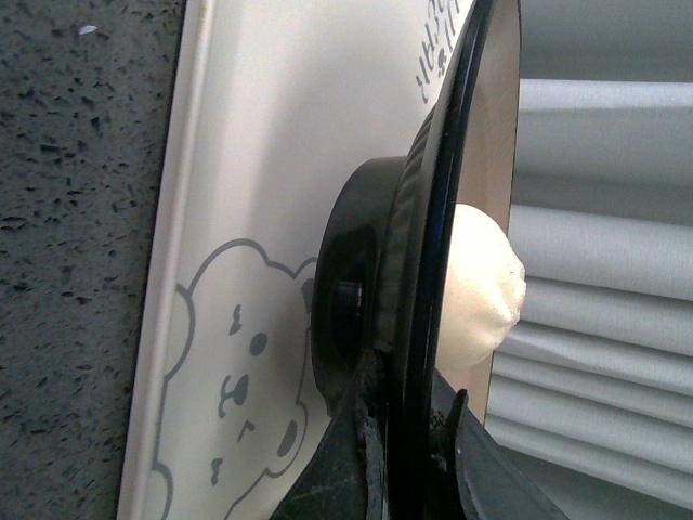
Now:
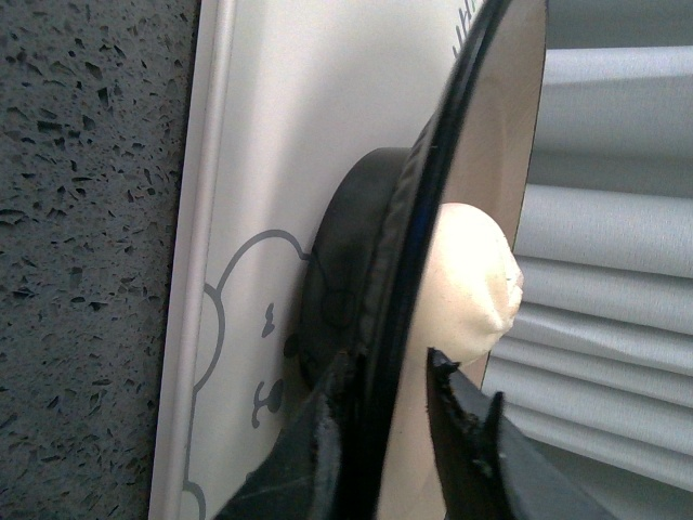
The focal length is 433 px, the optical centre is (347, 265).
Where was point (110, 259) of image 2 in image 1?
[96, 260]
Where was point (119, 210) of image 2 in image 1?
[105, 219]
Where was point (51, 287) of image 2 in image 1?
[45, 283]
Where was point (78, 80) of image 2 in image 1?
[75, 111]
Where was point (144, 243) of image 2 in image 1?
[126, 247]
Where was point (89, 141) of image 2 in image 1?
[82, 161]
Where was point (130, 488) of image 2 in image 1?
[105, 464]
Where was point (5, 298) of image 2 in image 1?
[7, 290]
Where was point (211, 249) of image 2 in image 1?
[184, 255]
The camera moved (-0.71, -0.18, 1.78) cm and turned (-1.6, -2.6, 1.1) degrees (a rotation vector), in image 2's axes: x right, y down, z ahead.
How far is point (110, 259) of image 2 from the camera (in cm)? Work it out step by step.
In image 1: (96, 260)
Lens distortion: small
With the camera's turn undone = (96, 260) rotated by (1.6, 2.6, -1.1) degrees = (121, 253)
Disparity in x = 121 - 110 = 11 px
Pixels from centre = 121 - 347 = -226 px
Depth = (focal length * move right - pixels from centre * move ahead) / disparity = (433 * (-0.71) - (-226) * 1.78) / 11 = (-307.43 - (-402.28)) / 11 = 94.85 / 11 = 8.6 cm
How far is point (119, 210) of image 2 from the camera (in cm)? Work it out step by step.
In image 1: (105, 219)
Lens distortion: small
With the camera's turn undone = (105, 219) rotated by (1.6, 2.6, -1.1) degrees = (129, 212)
Disparity in x = 129 - 119 = 10 px
Pixels from centre = 129 - 347 = -218 px
Depth = (focal length * move right - pixels from centre * move ahead) / disparity = (433 * (-0.71) - (-218) * 1.78) / 10 = (-307.43 - (-388.04)) / 10 = 80.61 / 10 = 8.1 cm
